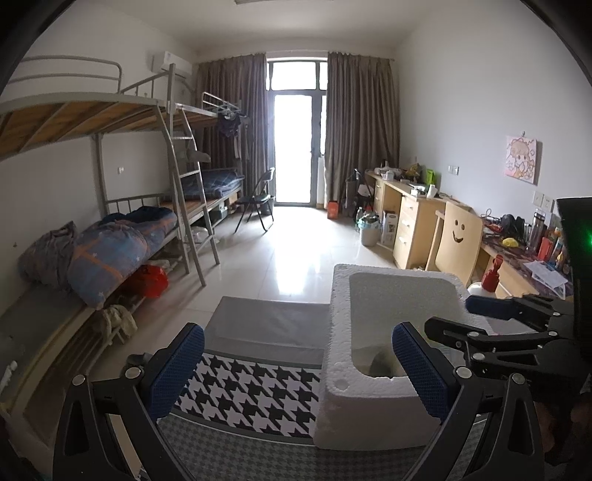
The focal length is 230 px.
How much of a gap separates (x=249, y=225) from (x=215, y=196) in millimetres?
591

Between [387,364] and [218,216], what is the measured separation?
2.885 meters

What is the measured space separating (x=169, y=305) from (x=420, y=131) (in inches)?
128.69

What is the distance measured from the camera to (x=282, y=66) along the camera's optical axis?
272.1cm

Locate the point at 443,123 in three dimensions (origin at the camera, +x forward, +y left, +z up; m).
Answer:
(1.698, -1.520, 1.402)

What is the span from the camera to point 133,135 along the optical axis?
1837 mm

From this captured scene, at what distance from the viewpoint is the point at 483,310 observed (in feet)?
0.480

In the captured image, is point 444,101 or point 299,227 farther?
point 299,227

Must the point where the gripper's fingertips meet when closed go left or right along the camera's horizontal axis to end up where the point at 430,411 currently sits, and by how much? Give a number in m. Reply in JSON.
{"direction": "right", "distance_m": 0.052}

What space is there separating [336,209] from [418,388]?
3237mm

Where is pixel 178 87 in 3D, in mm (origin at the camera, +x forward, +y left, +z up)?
(2387, 1823, 2591)

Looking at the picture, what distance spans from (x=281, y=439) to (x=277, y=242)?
7.705ft

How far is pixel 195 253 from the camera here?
63.12 inches

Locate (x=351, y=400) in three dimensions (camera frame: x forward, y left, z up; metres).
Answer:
(0.125, -0.035, -0.093)

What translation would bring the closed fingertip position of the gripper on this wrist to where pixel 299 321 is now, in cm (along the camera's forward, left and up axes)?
(27.6, -0.4, -8.2)

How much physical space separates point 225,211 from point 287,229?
0.896m

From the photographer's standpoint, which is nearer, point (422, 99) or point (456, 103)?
point (456, 103)

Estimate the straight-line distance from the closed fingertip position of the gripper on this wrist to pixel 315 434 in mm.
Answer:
155

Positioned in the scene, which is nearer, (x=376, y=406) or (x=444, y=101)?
(x=376, y=406)

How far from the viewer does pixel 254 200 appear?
2.763 m

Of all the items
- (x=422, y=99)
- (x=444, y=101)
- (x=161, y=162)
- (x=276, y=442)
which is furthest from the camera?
(x=161, y=162)

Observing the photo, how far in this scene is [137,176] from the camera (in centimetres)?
207.8

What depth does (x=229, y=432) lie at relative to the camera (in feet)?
0.696

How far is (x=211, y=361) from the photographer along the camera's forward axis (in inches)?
12.38

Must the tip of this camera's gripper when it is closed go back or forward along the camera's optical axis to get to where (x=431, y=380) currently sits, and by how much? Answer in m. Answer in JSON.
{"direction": "back", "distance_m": 0.064}

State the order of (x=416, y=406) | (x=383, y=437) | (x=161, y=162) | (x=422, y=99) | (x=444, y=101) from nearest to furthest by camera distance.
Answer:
(x=416, y=406) < (x=383, y=437) < (x=444, y=101) < (x=422, y=99) < (x=161, y=162)

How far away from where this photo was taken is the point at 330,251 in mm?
2342
